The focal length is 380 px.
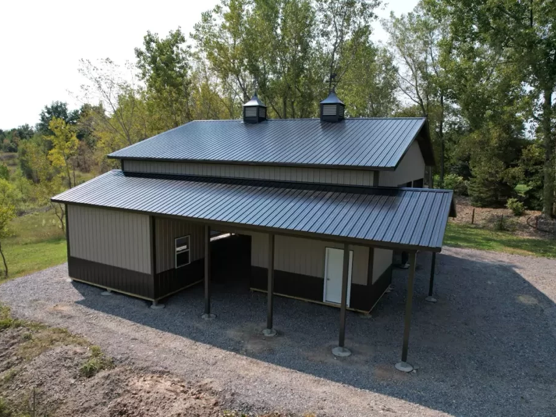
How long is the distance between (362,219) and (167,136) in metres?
11.5

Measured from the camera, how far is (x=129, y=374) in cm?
820

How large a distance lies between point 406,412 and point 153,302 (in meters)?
8.13

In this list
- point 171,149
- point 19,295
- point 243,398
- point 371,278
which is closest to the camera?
point 243,398

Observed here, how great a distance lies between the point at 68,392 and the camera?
25.2ft

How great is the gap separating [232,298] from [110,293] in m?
4.26

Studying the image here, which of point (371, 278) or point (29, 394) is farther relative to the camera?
point (371, 278)

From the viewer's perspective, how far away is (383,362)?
8.69 metres

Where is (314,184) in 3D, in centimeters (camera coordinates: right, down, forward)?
(118, -77, 1209)

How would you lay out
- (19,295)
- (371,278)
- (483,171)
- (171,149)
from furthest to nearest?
(483,171), (171,149), (19,295), (371,278)

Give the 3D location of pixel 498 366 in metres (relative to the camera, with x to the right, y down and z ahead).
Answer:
(5.09, 3.65, 8.66)

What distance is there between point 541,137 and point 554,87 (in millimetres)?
2953

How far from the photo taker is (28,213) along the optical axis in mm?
37183

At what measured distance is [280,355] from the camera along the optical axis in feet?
29.4

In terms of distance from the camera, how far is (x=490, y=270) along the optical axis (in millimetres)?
16011

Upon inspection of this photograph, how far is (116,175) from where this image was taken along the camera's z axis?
15.6 m

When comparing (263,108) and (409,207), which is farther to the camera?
(263,108)

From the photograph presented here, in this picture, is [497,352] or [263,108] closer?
[497,352]

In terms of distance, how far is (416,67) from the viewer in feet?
96.8

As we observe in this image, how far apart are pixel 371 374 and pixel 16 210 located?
40.4 m

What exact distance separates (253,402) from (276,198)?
5738 millimetres

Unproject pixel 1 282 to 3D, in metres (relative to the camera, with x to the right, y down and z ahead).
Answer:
(-10.92, 2.94, 14.94)

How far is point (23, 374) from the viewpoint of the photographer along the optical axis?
27.6 feet
